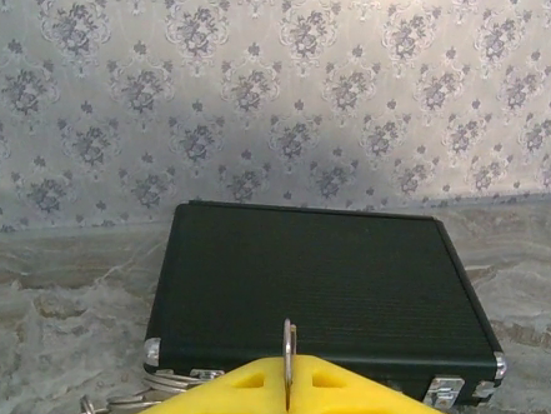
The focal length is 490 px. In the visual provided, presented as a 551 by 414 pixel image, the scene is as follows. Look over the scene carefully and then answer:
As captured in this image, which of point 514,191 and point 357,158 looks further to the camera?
point 514,191

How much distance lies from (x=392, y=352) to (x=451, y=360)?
0.158 feet

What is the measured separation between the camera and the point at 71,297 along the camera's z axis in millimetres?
501

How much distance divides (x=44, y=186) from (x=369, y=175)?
400 millimetres

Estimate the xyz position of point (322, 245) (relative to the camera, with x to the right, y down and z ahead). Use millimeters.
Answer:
(48, 39, 495)

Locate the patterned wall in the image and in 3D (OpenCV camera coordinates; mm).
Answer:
(246, 50), at (-30, -165, 516)

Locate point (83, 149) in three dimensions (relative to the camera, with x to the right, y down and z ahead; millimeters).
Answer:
(-215, -64, 545)

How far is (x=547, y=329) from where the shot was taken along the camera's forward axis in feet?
1.710

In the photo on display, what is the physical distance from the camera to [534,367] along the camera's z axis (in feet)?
1.578

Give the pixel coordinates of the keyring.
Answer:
(289, 342)

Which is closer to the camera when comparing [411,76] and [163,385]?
[163,385]

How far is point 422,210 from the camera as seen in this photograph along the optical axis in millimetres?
683

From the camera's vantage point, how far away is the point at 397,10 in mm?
521

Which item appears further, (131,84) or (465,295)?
(131,84)

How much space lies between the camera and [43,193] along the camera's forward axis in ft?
1.863

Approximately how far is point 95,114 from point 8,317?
22.2 cm

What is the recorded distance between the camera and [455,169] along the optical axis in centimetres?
67.4

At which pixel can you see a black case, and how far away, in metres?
[321, 275], 0.462 metres

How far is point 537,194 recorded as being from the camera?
736 millimetres

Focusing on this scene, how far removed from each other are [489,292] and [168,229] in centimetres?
38.2
